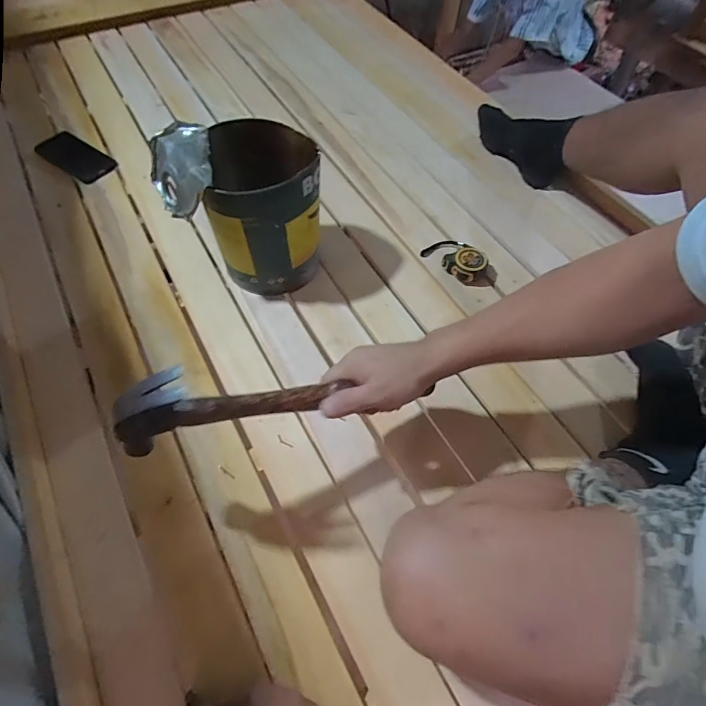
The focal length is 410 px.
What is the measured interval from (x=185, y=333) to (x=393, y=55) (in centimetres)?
88.9

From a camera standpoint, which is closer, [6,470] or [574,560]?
[574,560]

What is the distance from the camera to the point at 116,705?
416 mm

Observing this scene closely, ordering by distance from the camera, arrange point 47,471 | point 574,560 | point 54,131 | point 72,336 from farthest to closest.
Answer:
point 54,131, point 72,336, point 47,471, point 574,560

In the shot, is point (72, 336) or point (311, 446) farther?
point (72, 336)

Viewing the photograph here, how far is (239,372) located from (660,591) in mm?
530

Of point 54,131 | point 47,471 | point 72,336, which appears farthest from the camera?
point 54,131

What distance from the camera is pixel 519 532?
0.36 meters

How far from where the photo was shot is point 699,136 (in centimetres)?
46.3

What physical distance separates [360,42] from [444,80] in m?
0.30

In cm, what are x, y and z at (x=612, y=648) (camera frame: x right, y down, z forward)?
(20.0, 22.8, 31.4)

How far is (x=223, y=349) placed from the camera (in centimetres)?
62.0

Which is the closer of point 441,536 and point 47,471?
point 441,536

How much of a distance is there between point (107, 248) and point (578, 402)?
819 mm

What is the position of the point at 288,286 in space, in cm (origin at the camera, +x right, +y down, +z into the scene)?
(-10.5, -10.7, 66.1)

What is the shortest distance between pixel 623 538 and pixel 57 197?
3.219 feet

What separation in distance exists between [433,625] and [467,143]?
0.89 m

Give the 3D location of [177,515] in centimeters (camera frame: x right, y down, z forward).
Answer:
(-21.9, 20.3, 50.9)

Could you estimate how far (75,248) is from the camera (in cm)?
71.1

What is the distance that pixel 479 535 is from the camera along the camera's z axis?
36.3 cm

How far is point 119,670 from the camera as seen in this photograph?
0.43m

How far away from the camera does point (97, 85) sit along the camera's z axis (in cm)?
92.9

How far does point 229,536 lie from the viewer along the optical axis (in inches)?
19.65
